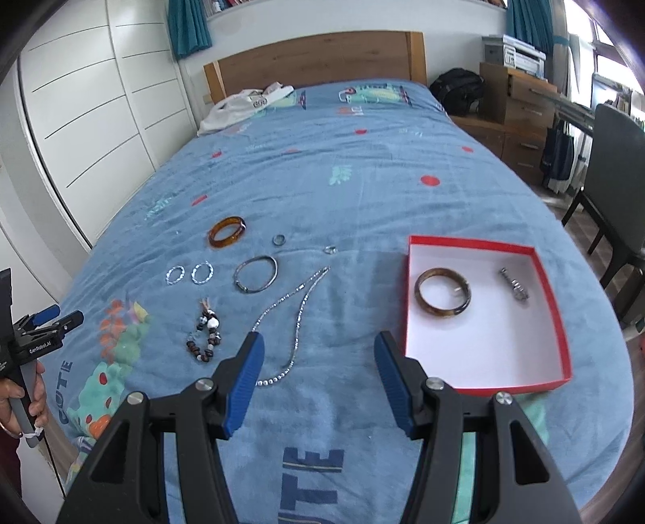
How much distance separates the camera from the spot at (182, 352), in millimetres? About 294 millimetres from the camera.
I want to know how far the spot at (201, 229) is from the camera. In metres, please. 0.466 metres, roughly.
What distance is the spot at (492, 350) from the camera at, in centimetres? 22.6 centimetres from the camera.
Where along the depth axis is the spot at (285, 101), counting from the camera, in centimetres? Roughly 115.3 centimetres.
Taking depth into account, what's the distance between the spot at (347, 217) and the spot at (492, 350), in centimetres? Approximately 30.5 centimetres.
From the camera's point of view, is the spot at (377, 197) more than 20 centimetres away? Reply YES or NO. YES
